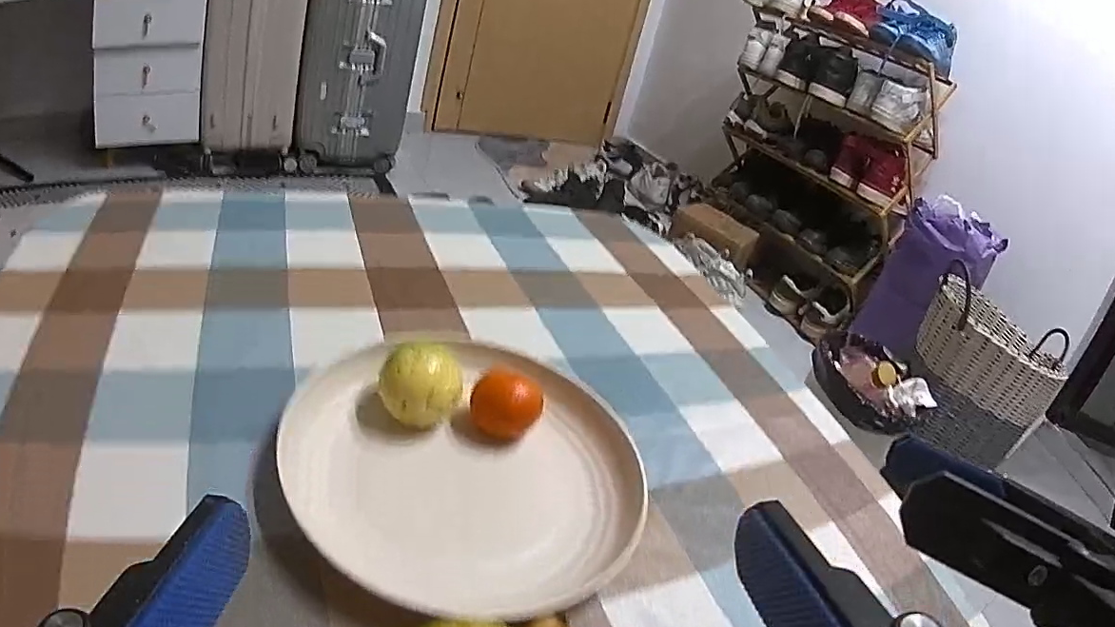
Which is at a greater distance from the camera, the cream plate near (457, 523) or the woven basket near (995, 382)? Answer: The woven basket
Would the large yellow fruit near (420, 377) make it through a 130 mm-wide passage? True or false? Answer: True
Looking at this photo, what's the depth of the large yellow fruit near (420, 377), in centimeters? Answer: ~36.9 cm
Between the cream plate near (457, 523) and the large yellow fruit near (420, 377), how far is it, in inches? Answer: ~3.7 in
